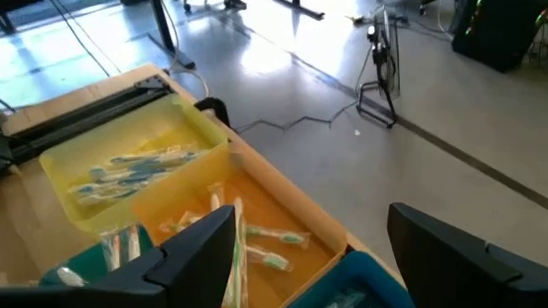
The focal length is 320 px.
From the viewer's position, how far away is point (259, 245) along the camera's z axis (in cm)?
45.5

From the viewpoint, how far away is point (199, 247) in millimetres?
73

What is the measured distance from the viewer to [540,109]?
196.9 cm

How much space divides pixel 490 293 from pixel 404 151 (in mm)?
1836

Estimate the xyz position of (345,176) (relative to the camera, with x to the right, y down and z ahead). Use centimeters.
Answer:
(37.6, 11.6, 165.7)

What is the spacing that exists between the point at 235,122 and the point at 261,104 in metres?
0.230

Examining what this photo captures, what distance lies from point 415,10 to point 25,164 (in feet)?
10.923

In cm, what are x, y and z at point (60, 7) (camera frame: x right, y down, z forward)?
(-208.8, -143.0, 322.2)

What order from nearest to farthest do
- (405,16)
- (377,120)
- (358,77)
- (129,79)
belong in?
(129,79) → (377,120) → (358,77) → (405,16)

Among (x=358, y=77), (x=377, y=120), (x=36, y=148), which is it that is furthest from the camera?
(x=358, y=77)

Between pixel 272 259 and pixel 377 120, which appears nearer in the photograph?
pixel 272 259

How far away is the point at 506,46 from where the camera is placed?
222.1 centimetres

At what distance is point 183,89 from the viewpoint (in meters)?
0.736

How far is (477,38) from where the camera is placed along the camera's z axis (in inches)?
92.70

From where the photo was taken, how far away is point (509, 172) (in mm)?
1616

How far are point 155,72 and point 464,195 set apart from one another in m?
1.485

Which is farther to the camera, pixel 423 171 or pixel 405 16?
pixel 405 16

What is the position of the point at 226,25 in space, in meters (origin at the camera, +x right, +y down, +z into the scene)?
(-0.433, -1.191, 3.010)

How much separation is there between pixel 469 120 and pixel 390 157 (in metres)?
0.630

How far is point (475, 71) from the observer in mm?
2309

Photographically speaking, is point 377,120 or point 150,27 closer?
point 377,120

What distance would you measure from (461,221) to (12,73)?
10.606 feet

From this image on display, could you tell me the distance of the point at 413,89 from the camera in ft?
7.118
